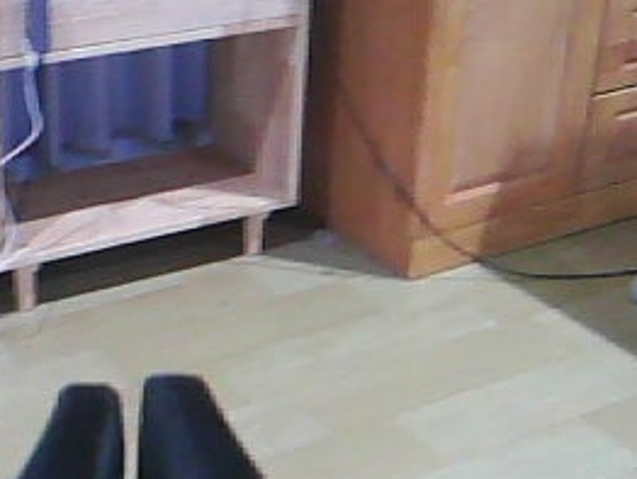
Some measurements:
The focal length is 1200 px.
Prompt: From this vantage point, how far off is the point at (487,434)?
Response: 1.78 m

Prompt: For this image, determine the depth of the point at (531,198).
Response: 2.29 m

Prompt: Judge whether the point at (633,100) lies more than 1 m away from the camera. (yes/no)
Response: Yes

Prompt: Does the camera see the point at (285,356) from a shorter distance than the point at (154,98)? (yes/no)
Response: Yes

